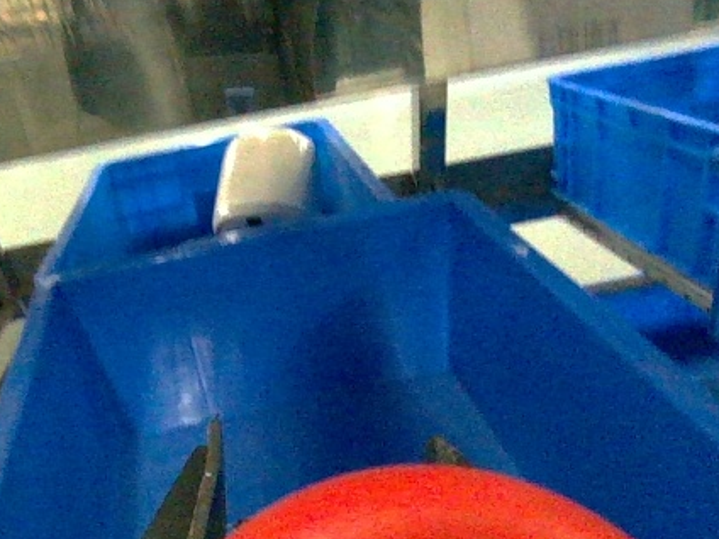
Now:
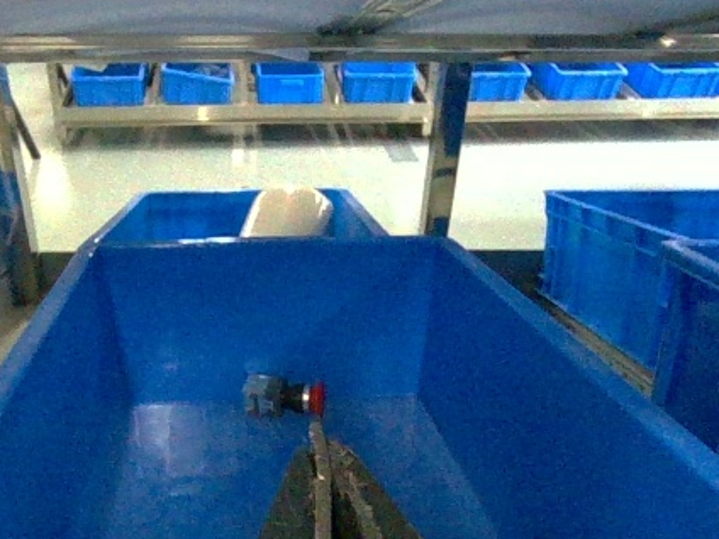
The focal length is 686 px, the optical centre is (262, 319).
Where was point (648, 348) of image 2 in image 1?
[693, 254]
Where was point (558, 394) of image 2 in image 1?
[645, 429]
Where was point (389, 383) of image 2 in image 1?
[415, 362]
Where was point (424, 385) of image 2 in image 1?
[456, 360]
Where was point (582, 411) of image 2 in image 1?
[684, 461]
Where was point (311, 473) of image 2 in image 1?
on the gripper
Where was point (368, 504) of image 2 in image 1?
on the gripper
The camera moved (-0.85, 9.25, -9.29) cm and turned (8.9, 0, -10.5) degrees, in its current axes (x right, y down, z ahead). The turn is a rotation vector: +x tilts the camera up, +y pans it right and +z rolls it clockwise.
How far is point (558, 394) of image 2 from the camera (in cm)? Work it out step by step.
In image 1: (645, 429)
Lens distortion: small
Without the rotation = (645, 429) rotated by (-8.9, 0, 10.5) degrees = (625, 614)
Shift in y = 614 - 394 = 220 px
Pixels from centre = 614 - 319 = 295 px
Depth = (focal length × move down - pixels from centre × move ahead) / shift = (686 × 9.25 - 295 × (-9.29)) / 220 = (6345.5 - (-2740.55)) / 220 = 9086.05 / 220 = 41.3 cm
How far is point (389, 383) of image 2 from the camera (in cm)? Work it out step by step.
In image 1: (415, 362)
Lens distortion: small
Without the rotation = (415, 362) rotated by (-8.9, 0, 10.5) degrees = (398, 499)
Shift in y = 499 - 383 = 116 px
Pixels from centre = 499 - 319 = 180 px
Depth = (focal length × move down - pixels from centre × move ahead) / shift = (686 × 9.25 - 180 × (-9.29)) / 116 = (6345.5 - (-1672.2)) / 116 = 8017.7 / 116 = 69.1 cm
